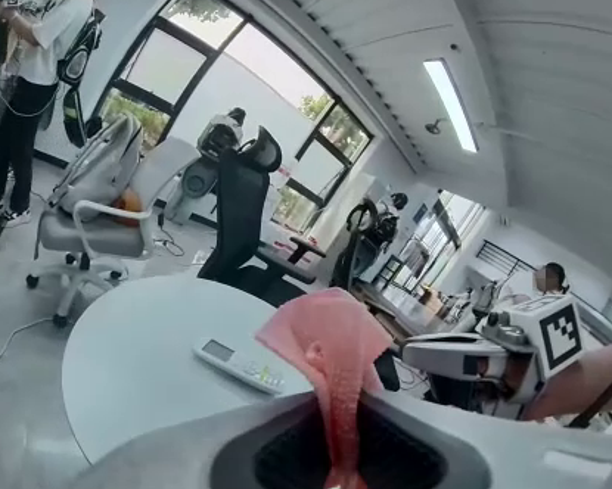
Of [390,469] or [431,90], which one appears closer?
[390,469]

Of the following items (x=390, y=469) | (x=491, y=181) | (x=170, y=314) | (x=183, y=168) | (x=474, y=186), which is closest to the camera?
(x=390, y=469)

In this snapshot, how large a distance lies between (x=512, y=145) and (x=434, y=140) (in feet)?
4.521

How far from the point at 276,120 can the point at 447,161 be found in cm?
274.4

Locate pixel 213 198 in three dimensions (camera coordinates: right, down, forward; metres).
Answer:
(-1.186, -0.605, 2.826)

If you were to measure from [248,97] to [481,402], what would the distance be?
11.559 ft

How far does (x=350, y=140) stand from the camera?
142.94 inches

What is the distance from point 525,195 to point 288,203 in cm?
354.6

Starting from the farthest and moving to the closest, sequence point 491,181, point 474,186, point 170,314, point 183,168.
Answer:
point 474,186 > point 491,181 > point 183,168 > point 170,314

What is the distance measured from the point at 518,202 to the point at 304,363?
12.699 ft

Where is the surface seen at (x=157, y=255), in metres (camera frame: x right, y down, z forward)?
(-1.242, 0.059, 1.732)

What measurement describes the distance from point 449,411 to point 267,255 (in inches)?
29.65

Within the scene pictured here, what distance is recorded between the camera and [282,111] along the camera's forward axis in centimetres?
303.8

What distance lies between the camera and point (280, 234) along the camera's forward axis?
3.375 metres

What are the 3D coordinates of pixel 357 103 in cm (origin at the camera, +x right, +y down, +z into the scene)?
(71.1, -216.9, 311.6)

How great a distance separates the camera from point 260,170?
1171 millimetres

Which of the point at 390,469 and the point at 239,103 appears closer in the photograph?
the point at 390,469

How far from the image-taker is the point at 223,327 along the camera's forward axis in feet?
1.309

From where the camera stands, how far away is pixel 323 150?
3.527m

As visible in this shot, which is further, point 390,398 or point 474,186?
point 474,186

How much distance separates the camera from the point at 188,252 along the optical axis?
208.4 centimetres

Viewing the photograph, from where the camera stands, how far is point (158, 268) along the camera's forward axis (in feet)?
5.255

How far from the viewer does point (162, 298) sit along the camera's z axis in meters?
0.378
